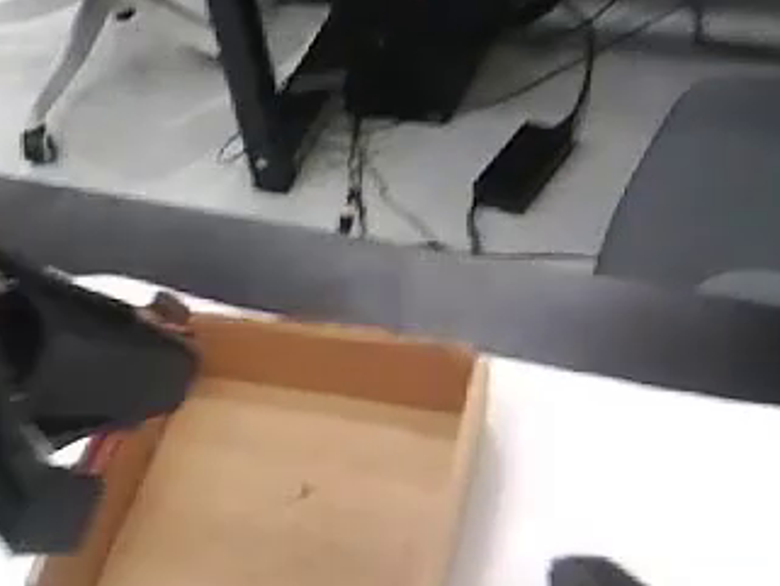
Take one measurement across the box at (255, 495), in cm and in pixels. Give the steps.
True span ~ 15.9 cm
Edge pixels: (94, 457), (458, 544)
Span in the image = sqrt((458 - 94)**2 + (544 - 457)**2) = 374 px
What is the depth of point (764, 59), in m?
1.77
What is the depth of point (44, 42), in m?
2.21
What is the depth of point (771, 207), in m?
0.99
